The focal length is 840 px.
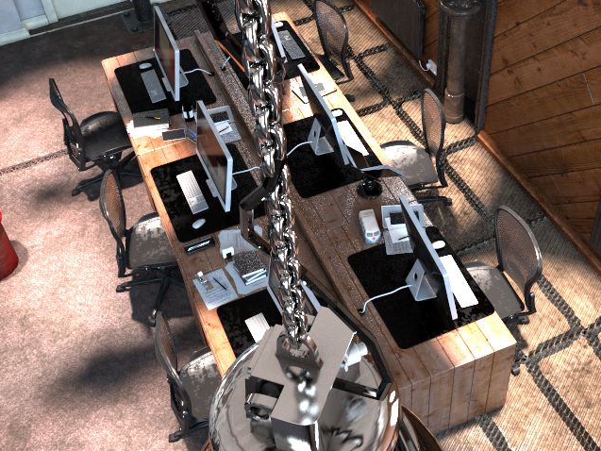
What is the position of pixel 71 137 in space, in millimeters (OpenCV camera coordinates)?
(-1869, -723, 6947)

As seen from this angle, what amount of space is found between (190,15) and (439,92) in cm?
300

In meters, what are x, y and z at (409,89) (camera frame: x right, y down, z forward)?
(1.06, -1.33, 8.08)

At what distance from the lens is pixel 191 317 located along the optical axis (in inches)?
251

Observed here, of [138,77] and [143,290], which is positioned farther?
[138,77]

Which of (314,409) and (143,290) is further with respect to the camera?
(143,290)

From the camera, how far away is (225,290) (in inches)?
220

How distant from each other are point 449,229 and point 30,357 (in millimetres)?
3360

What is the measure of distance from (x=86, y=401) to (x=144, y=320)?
749 millimetres

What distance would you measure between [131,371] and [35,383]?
68 centimetres

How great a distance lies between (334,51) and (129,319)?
9.88 ft

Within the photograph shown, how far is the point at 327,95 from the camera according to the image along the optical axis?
692cm

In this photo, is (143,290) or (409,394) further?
(143,290)

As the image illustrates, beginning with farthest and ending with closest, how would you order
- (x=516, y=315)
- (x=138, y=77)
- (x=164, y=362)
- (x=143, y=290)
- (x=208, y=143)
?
(x=138, y=77) → (x=143, y=290) → (x=208, y=143) → (x=516, y=315) → (x=164, y=362)

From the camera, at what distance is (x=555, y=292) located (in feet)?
20.6

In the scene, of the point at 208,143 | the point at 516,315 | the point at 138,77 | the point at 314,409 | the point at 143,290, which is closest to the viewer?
the point at 314,409

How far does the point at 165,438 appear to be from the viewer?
5712 millimetres

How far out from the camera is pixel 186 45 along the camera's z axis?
7.55 meters

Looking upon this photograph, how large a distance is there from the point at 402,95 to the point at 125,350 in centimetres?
361

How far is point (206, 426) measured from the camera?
5.66 metres

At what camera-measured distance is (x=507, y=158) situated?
23.6 ft

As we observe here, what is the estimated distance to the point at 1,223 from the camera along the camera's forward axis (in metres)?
7.23

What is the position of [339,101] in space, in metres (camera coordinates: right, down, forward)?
(0.32, -1.02, 6.86)
